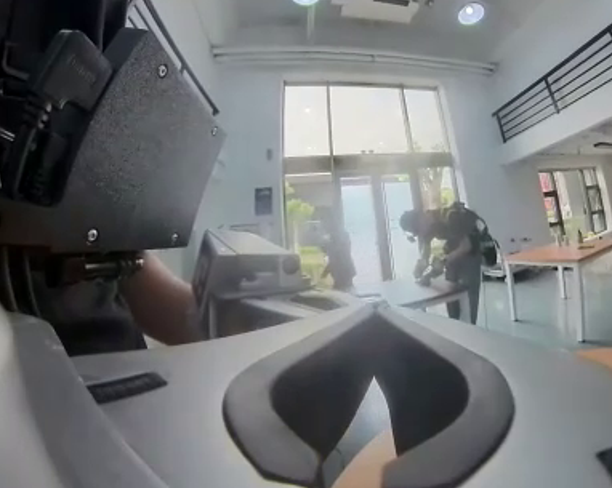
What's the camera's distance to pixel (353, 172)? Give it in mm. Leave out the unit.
5677
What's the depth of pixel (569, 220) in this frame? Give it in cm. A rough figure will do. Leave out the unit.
493
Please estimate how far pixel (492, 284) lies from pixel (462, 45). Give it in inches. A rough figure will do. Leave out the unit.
277
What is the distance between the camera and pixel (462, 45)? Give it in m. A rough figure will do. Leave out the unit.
4.54
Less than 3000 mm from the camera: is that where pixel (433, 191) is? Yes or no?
No.
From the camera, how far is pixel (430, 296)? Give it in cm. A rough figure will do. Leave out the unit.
200
